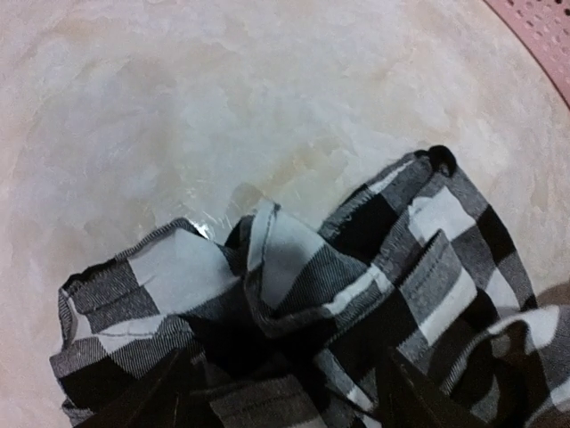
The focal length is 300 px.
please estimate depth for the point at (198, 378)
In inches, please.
Roughly 4.0 inches.
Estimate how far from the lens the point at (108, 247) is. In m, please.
About 0.128 meters.
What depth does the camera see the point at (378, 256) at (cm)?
Looks like 14.0 centimeters.
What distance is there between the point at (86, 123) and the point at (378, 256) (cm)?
Around 16.6 centimeters, point to point.
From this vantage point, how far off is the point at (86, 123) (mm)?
Close to 135 millimeters.
